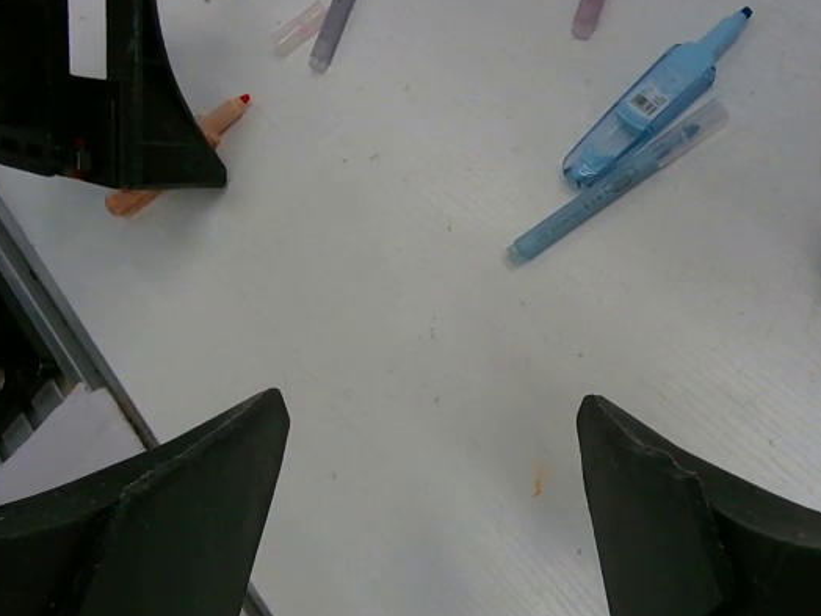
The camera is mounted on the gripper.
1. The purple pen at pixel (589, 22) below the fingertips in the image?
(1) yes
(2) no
2
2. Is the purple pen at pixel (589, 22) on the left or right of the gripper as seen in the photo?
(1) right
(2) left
1
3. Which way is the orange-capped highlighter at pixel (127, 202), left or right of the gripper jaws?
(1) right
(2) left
2
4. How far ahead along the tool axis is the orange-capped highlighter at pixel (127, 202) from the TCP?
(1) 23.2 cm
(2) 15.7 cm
1
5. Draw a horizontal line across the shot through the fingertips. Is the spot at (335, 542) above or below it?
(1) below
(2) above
1
